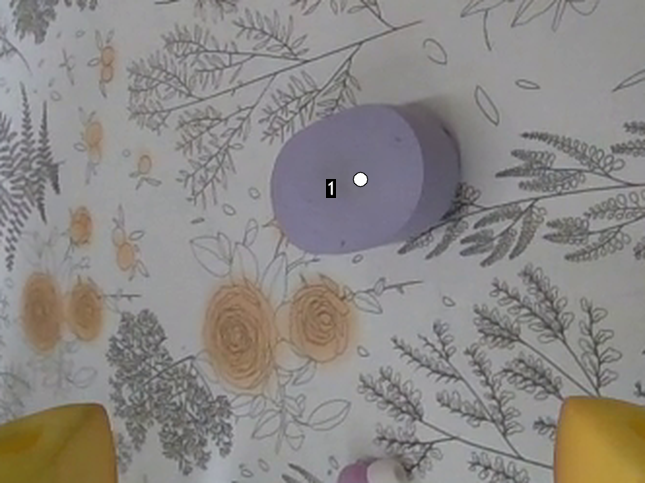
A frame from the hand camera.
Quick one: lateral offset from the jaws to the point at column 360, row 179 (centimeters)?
Right: 0.9 cm.

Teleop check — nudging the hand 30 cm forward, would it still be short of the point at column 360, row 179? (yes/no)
No.

